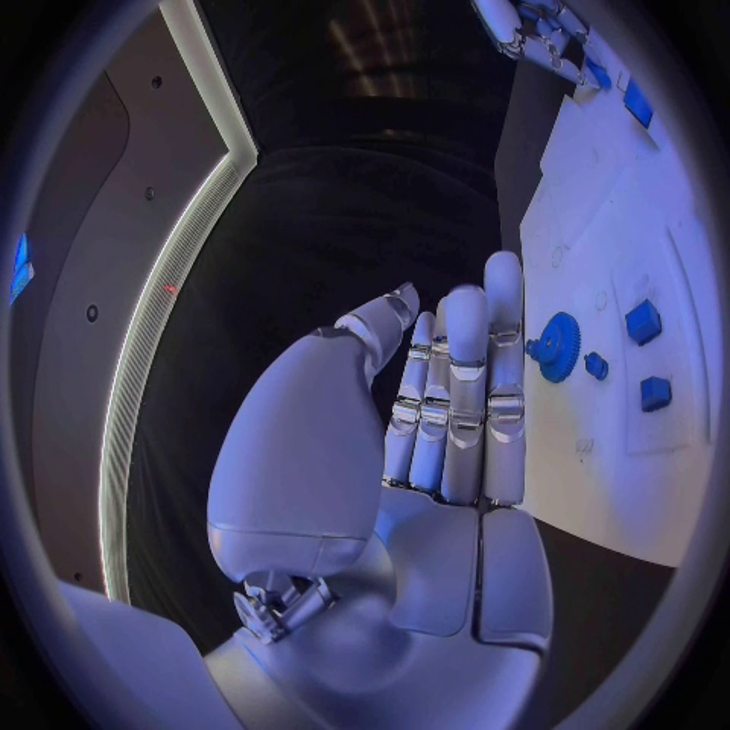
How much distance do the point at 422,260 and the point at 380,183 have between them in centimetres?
42.4

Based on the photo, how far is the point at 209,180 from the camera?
102.3 centimetres

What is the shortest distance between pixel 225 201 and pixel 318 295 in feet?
4.205

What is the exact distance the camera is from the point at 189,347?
0.888 m

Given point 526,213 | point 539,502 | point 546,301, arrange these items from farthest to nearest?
point 526,213 > point 546,301 > point 539,502

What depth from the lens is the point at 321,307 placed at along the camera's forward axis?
2.416 feet

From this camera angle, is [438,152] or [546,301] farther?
[438,152]

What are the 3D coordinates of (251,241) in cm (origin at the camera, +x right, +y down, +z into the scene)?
(-63.1, -55.0, 94.6)

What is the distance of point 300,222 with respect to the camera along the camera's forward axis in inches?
34.54

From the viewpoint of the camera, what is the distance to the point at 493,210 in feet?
2.162

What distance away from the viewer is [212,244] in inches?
42.30

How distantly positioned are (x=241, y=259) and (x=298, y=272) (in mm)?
439

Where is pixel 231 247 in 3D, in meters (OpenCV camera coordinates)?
(-0.799, -0.566, 0.988)

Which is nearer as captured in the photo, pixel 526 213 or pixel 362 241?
pixel 526 213

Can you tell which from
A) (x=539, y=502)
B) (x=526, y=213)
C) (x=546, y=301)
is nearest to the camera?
(x=539, y=502)

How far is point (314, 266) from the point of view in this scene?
2.592 feet

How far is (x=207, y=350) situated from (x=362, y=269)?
31.96 inches

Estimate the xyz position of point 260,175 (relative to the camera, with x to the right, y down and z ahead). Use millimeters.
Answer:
(-775, -1115, 1140)

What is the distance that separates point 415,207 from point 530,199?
0.583 meters

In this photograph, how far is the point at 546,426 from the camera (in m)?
0.172

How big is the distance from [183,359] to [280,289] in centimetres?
70.2

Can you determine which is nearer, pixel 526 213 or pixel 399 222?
pixel 526 213

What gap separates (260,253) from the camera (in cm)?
89.8
